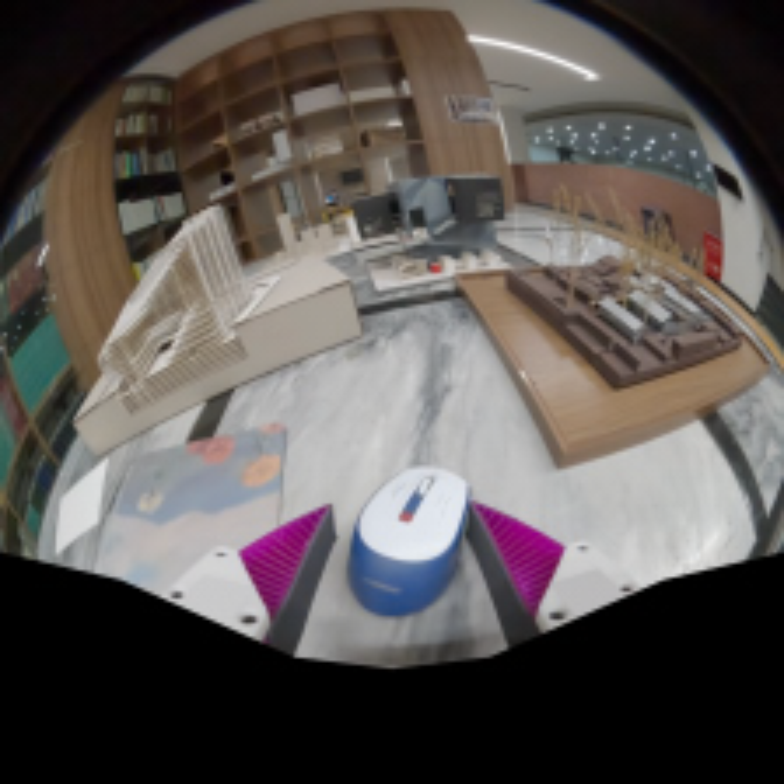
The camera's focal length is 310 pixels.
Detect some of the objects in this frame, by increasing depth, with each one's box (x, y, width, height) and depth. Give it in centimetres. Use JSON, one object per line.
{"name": "blue and white computer mouse", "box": [350, 466, 119, 150], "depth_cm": 13.1}
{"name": "wooden tray", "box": [455, 273, 315, 193], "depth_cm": 23.7}
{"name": "floral mouse pad", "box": [94, 424, 193, 168], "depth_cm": 23.9}
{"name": "white architectural model", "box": [74, 206, 286, 249], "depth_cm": 33.3}
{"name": "black computer monitor", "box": [448, 175, 56, 49], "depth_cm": 47.1}
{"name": "black computer monitor", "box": [354, 192, 45, 46], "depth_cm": 58.6}

